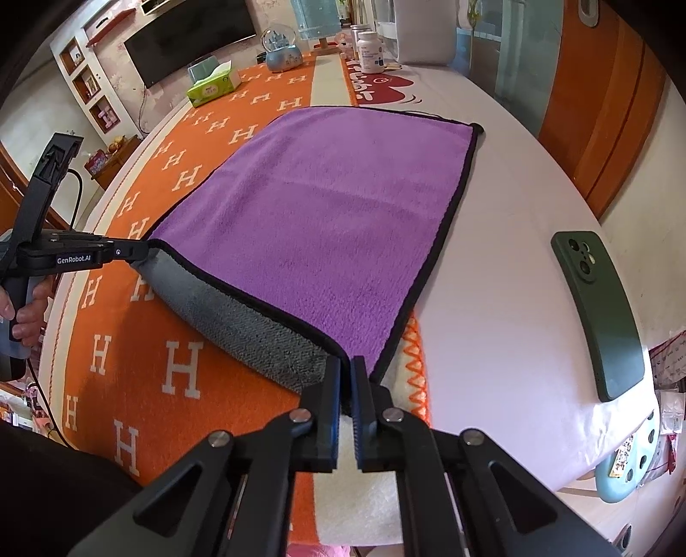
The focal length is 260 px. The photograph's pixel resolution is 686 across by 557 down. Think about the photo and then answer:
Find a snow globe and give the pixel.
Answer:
(281,49)

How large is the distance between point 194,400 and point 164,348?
5.9 cm

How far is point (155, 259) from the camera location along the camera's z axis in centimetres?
21.7

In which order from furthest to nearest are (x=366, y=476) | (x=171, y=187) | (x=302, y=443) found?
1. (x=171, y=187)
2. (x=366, y=476)
3. (x=302, y=443)

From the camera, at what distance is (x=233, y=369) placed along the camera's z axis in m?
0.171

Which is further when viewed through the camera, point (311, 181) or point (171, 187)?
point (171, 187)

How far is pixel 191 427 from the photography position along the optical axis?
0.153m

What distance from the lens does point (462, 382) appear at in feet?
0.481

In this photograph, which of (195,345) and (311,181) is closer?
(195,345)

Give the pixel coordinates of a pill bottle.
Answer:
(371, 52)

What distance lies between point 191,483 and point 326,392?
0.178ft

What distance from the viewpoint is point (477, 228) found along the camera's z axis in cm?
19.6

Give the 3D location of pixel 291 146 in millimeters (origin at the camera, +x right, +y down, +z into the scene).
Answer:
(-63, -177, 275)

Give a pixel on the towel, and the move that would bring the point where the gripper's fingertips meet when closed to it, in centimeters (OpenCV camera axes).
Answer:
(335, 206), offset (-0.9, -11.3, 9.0)

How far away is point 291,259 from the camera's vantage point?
0.200m

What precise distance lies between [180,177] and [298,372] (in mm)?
355

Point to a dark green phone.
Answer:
(600,313)

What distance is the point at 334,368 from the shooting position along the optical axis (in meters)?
0.105

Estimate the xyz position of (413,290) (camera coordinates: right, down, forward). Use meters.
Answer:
(0.047, -0.003, 0.173)

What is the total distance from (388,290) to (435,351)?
5.1cm

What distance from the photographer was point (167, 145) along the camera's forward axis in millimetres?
405
